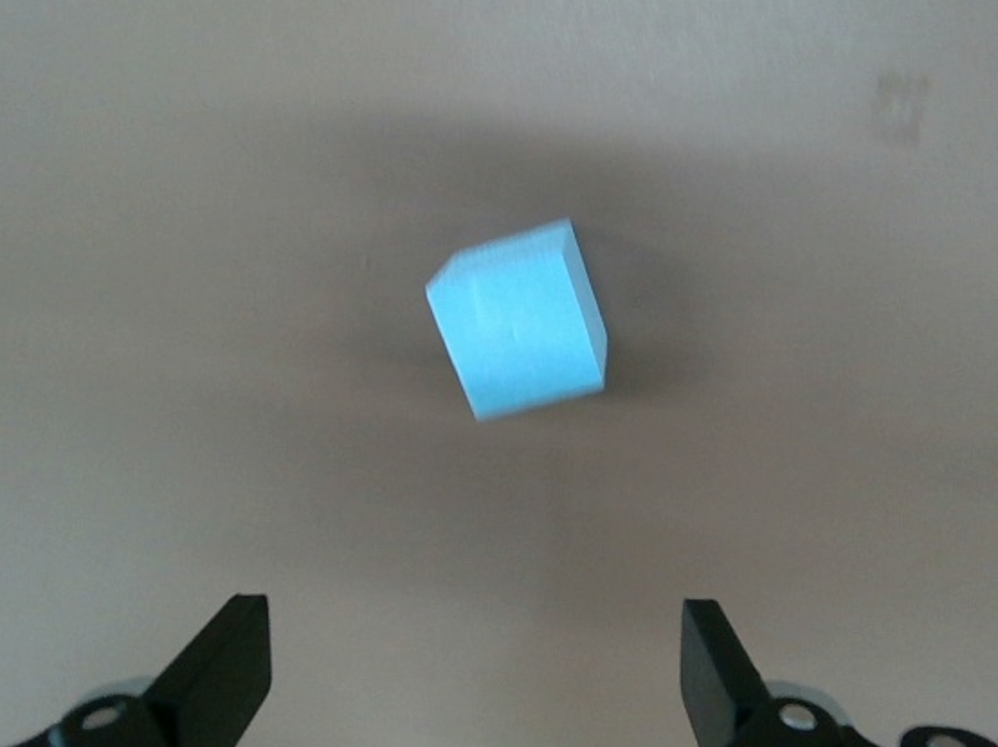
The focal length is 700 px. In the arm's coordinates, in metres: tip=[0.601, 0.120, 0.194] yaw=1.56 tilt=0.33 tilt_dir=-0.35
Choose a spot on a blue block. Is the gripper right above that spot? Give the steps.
Blue block: at (517, 342)
Going straight down, the gripper lands at: (535, 366)
Offset right in the image ≈ -0.007 m
Offset up in the image ≈ 0.011 m
Image right, in the arm's axes = (cos(yaw), sin(yaw)) = (cos(1.56), sin(1.56)) = (0.011, 1.000)
Image up, in the arm's axes = (-sin(yaw), cos(yaw)) = (-1.000, 0.011)
Move = offset right × image right + offset up × image up = -0.007 × (0.011, 1.000) + 0.011 × (-1.000, 0.011) = (-0.011, -0.007) m
Goal = tip + move = (0.601, 0.120) + (-0.011, -0.007) = (0.590, 0.113) m
Distance to move = √((-0.011)² + (-0.007)²) = 0.013 m
Lined up (within 0.02 m)? 0.013 < 0.02, so yes
